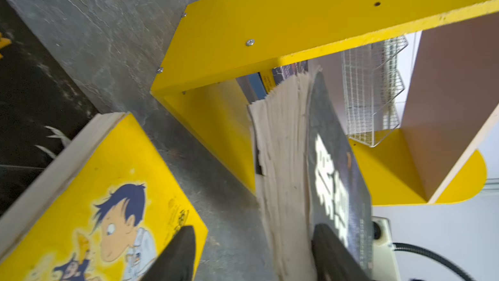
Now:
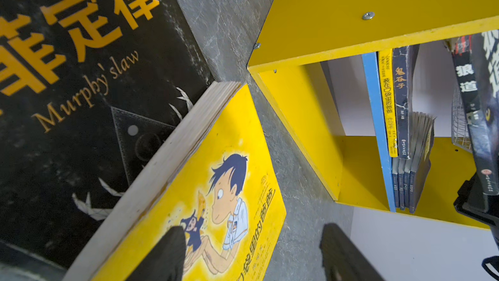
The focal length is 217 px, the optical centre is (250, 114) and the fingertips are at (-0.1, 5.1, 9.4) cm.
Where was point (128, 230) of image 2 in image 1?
out of view
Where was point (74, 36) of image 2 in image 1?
out of view
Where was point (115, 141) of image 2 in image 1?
out of view
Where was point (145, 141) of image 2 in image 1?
[2, 191]
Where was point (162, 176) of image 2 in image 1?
[18, 226]
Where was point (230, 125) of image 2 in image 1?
[113, 157]
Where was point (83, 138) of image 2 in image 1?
out of view
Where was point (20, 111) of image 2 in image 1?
out of view
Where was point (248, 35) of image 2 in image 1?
[150, 61]
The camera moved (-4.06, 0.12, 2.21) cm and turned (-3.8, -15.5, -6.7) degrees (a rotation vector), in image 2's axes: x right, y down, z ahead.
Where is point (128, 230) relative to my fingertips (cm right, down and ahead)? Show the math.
Match in image 1: out of view, so can't triangulate
Depth by eye ≈ 10.4 cm
Right of the camera ≈ -5.9 cm
Down from the camera ≈ 5.2 cm
From the fingertips = (right, down, depth) - fingertips = (-5.9, 5.2, 10.4) - (-0.1, 5.1, 9.4) = (-5.8, 0.1, 1.0) cm
Between the fingers? no
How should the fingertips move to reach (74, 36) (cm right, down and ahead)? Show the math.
Match in image 1: out of view, so can't triangulate
Depth by eye ≈ 10.5 cm
Right of the camera ≈ -8.5 cm
Down from the camera ≈ -3.5 cm
From the fingertips = (right, down, depth) - fingertips = (-8.5, -3.5, 10.5) - (-0.1, 5.1, 9.4) = (-8.4, -8.6, 1.1) cm
Between the fingers? no
